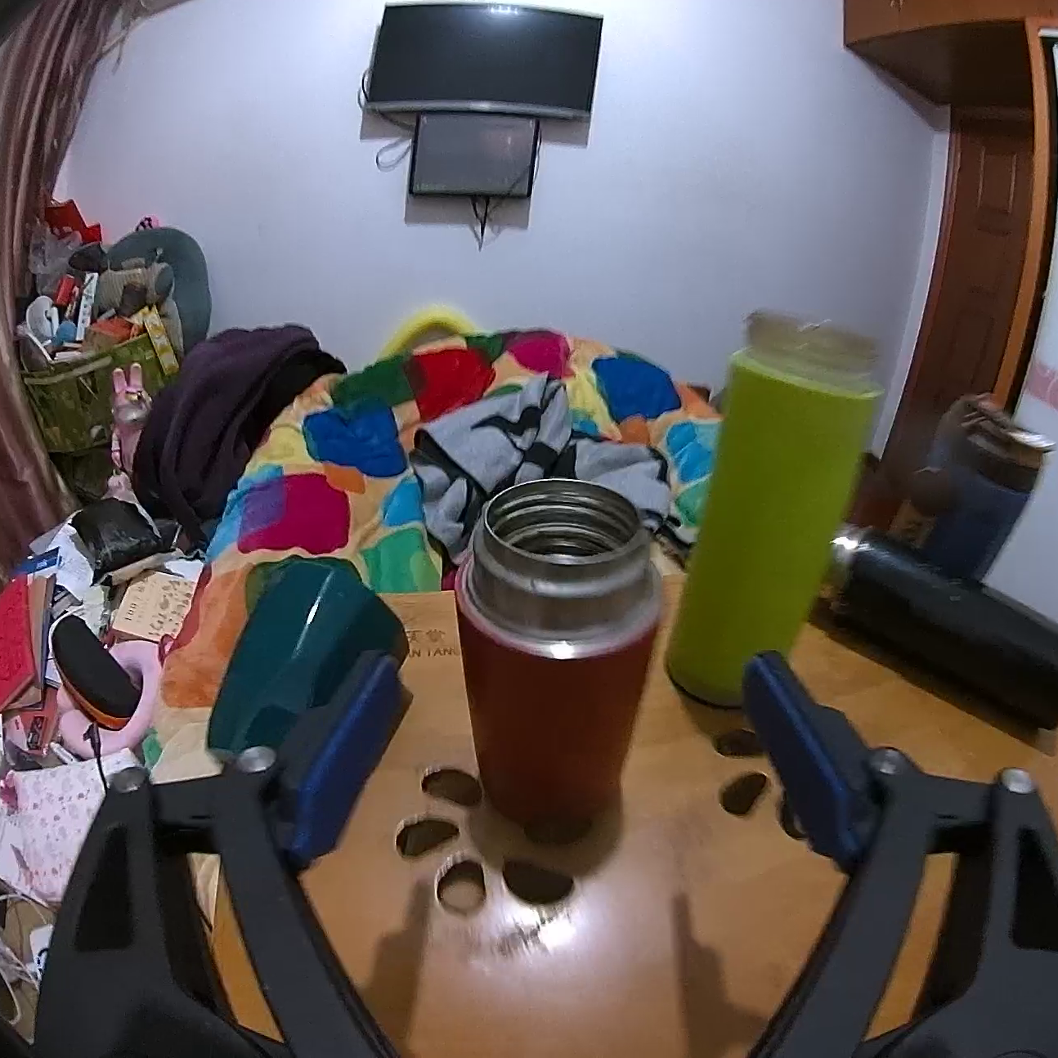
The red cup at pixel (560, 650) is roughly 5.4 centimetres across.
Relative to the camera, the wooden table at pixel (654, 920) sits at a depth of 14.1 centimetres.
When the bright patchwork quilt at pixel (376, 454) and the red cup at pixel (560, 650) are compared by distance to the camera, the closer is the red cup.
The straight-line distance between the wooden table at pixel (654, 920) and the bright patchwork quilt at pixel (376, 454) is 67.6 centimetres.
